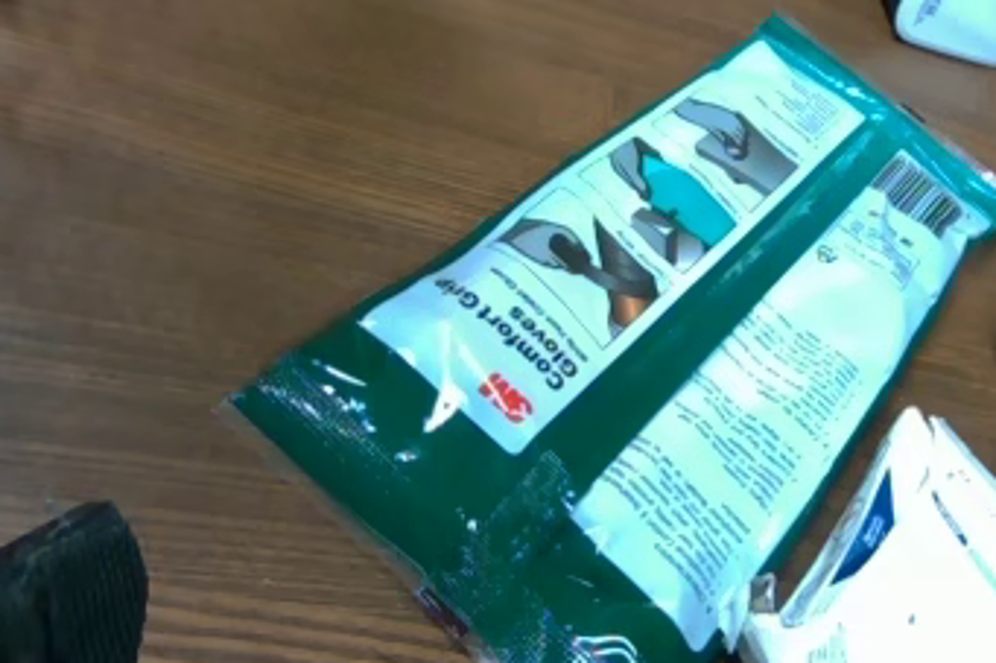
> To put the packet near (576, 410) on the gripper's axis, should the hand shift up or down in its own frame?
down
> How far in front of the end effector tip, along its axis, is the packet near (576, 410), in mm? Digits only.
150
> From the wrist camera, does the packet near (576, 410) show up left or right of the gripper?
left
